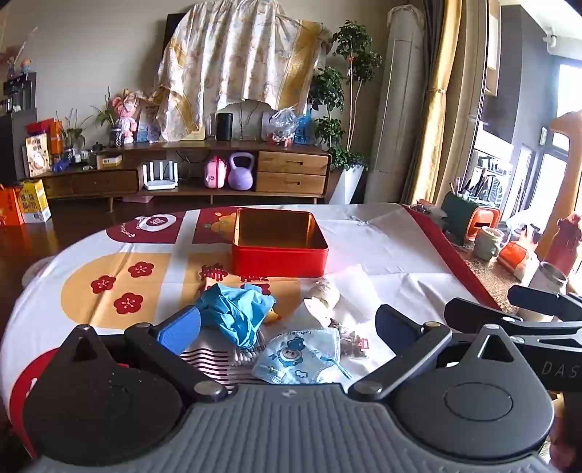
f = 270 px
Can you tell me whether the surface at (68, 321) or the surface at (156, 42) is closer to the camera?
the surface at (68, 321)
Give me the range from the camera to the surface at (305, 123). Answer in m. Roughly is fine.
~2.0 m
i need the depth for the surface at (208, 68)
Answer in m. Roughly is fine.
~1.6 m
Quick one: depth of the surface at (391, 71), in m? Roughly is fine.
~1.6 m
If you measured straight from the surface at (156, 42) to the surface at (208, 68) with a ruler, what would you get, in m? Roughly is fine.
~0.5 m
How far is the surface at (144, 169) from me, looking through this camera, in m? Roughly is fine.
~1.7 m
